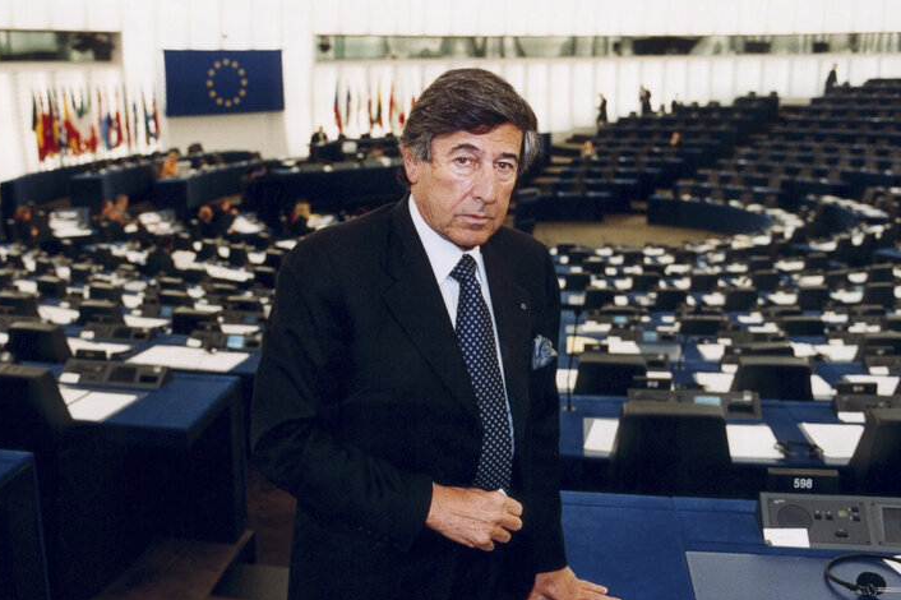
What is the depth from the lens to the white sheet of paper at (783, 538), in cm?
167.7
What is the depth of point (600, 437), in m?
3.418
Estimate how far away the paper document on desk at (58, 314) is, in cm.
607.8
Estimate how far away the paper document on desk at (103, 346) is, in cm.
466.4
